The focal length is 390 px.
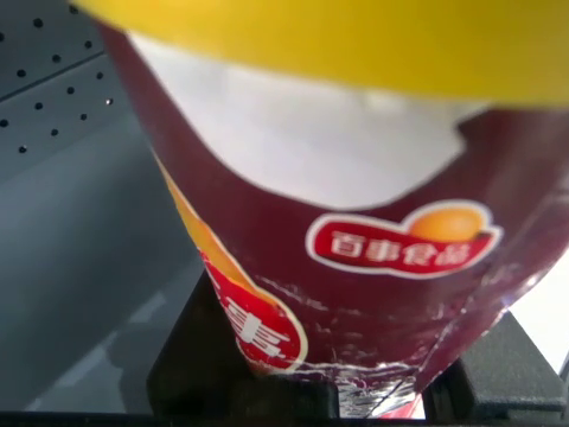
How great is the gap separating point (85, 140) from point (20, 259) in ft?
0.279

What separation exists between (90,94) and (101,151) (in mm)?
35

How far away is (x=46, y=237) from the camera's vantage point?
21.7cm

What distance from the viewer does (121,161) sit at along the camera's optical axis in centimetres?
25.3

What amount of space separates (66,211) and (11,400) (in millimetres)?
100

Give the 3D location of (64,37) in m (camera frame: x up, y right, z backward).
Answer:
(0.096, -0.119, -0.213)

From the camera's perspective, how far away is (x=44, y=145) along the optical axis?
0.234m

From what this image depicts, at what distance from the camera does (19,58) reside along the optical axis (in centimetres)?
20.2

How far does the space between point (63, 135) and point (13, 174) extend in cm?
3.6

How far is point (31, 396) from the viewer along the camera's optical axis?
7.13 inches

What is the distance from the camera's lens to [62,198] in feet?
0.759

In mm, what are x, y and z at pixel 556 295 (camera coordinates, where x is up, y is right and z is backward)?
(-98, 323, -439)

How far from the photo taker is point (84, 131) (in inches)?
9.86

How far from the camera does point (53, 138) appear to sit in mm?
237

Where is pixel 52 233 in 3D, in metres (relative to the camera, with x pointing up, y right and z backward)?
(-0.011, -0.130, -0.219)

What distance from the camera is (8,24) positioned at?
0.622 feet
